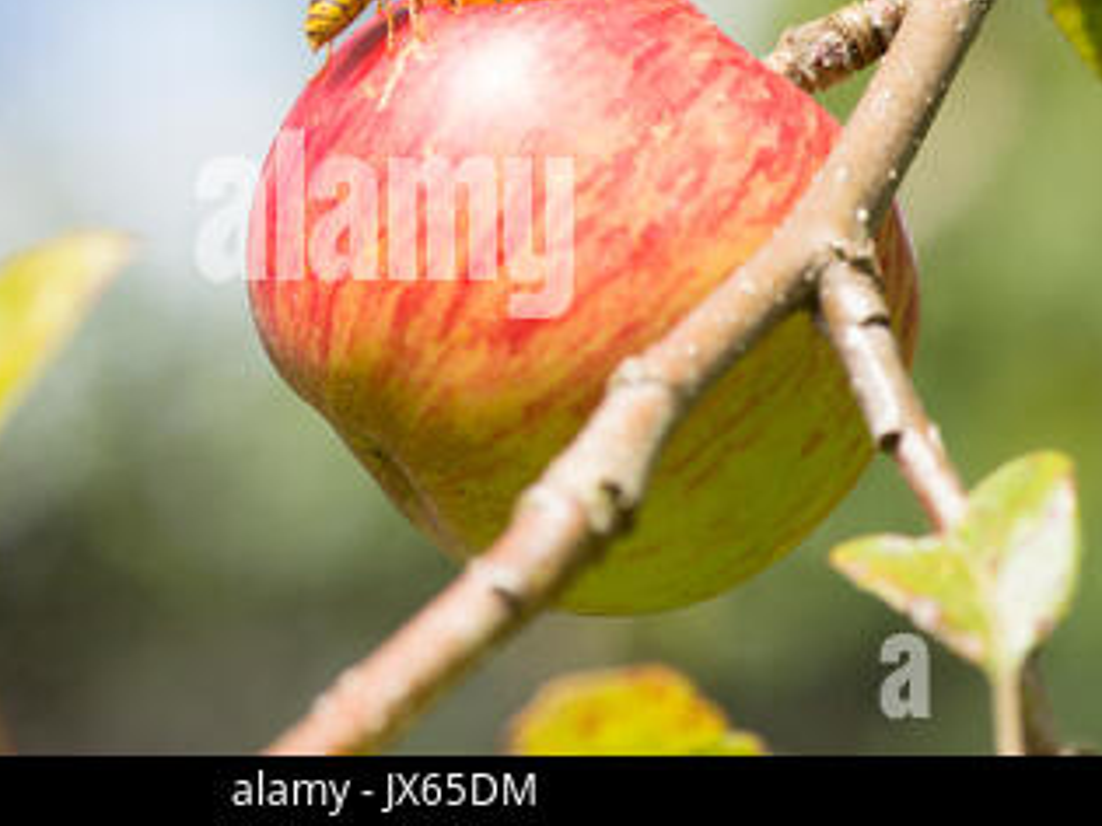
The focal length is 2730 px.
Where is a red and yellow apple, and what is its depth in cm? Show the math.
Location: (557, 271)
Edges: (341, 47), (809, 530)
Span in the image = √((809 - 341)² + (530 - 47)²) = 673 px
Real span ≈ 6.1 cm
Depth = focal length · real span / span in the image = 2730 · 6.1 / 673 = 24.7 cm
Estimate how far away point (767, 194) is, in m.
0.244
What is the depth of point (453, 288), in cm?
24.2
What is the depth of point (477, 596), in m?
0.171
